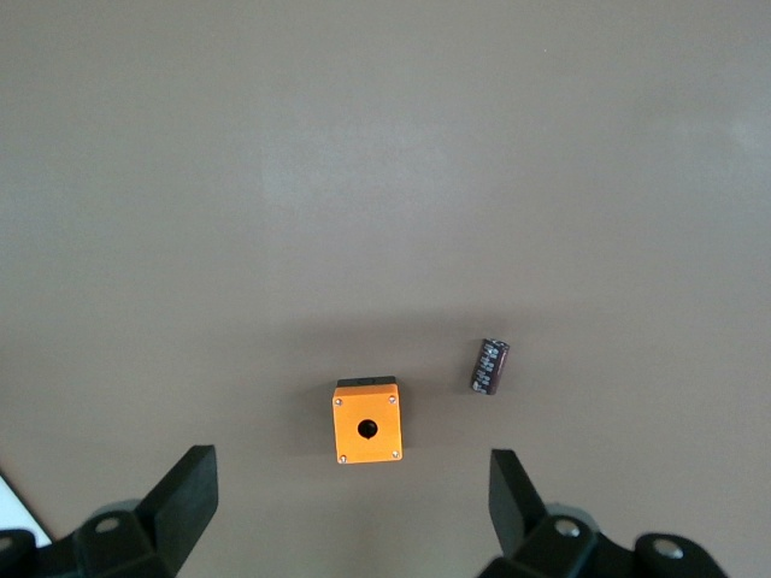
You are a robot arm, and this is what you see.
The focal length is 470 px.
(1) teleop check: sideways distance from claw to the small dark ribbed block located at <489, 366>? Report lengths in centimeters.
Solution: right 13.2 centimetres
(2) How much reach is still needed along the approach axis to get level with the small dark ribbed block located at <489, 366>? Report lengths in centimeters.
Solution: approximately 37.4 centimetres
